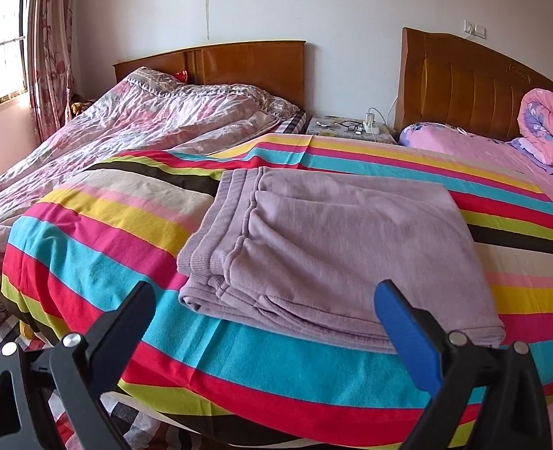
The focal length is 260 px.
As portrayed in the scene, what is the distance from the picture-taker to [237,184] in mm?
330

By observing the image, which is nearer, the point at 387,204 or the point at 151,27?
the point at 387,204

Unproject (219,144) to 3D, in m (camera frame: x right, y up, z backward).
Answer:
(-0.227, 0.320, -1.006)

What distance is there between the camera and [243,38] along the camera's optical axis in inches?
54.66

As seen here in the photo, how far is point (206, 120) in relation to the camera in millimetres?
1089

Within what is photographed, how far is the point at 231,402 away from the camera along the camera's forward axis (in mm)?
179

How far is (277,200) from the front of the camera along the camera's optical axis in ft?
0.93

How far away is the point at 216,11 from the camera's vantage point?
1.29m

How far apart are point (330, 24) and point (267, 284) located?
5.456ft

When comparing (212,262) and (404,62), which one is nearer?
(212,262)

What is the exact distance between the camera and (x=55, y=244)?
0.945ft

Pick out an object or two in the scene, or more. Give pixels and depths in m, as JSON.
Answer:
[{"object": "striped blanket", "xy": [104, 236], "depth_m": 0.301}, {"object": "nightstand", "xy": [349, 129], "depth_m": 1.362}, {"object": "lilac pants", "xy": [336, 245], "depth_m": 0.252}, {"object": "rumpled floral quilt", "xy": [95, 142], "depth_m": 1.093}]

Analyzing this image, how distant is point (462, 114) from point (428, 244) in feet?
4.97

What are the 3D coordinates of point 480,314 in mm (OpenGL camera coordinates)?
(186, -84, -178)

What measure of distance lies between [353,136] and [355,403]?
1295 mm

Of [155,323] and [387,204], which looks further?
[387,204]

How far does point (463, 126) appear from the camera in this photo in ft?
4.05

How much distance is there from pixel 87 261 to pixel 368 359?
336 millimetres
